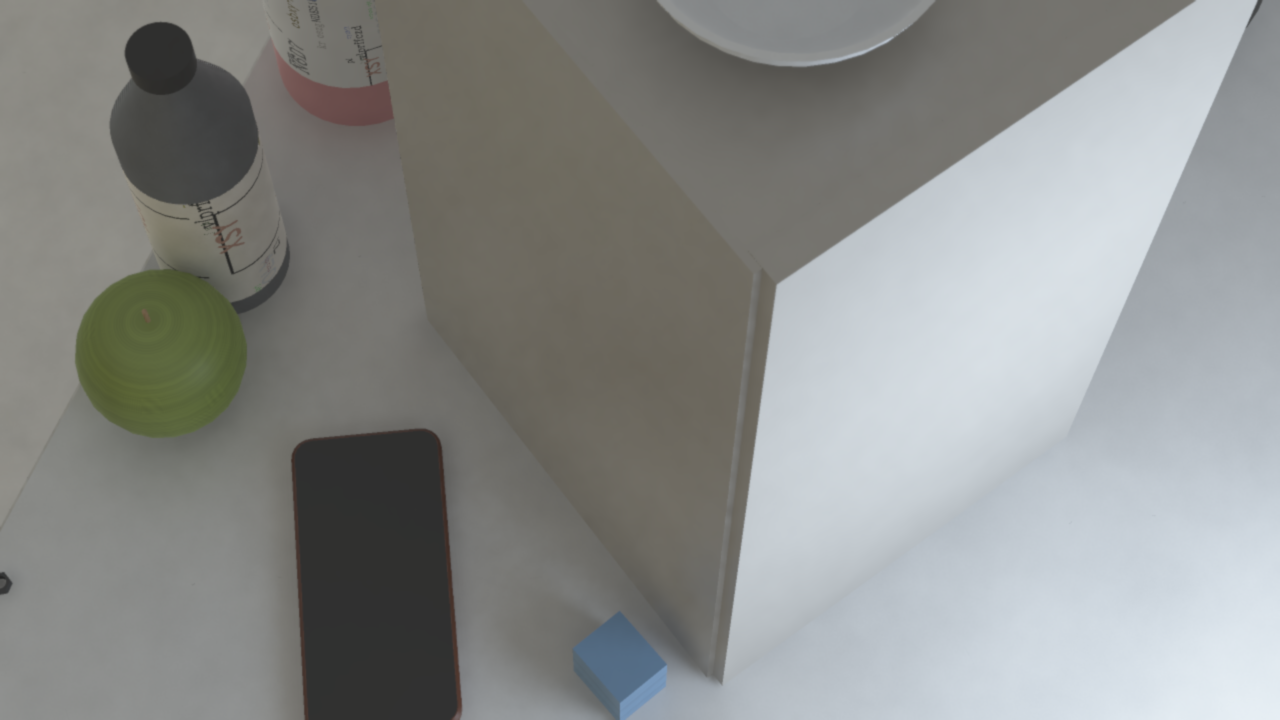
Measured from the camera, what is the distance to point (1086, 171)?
90.1cm

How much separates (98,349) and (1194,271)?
1.829ft

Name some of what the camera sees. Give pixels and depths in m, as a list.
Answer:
- bottle (198,168): 1.130 m

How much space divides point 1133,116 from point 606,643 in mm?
400

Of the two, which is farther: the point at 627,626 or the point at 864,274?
the point at 627,626

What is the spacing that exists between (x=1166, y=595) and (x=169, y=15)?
113.0cm

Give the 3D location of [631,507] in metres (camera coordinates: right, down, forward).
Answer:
(-0.004, 0.067, 1.116)

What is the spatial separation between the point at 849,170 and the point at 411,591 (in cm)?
46.7

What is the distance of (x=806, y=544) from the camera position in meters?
1.073

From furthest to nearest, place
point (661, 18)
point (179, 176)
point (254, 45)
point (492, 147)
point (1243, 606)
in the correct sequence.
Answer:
point (254, 45) > point (1243, 606) > point (179, 176) > point (492, 147) > point (661, 18)

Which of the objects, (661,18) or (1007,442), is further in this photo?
(1007,442)

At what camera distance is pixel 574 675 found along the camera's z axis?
1187mm

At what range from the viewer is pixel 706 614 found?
1.112m

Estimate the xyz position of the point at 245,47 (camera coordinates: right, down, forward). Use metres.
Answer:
(-0.325, -0.257, 2.030)

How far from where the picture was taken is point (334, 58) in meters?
1.247

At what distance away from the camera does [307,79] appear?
1.277m

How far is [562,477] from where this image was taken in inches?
47.45

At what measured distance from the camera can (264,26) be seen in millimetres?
2039
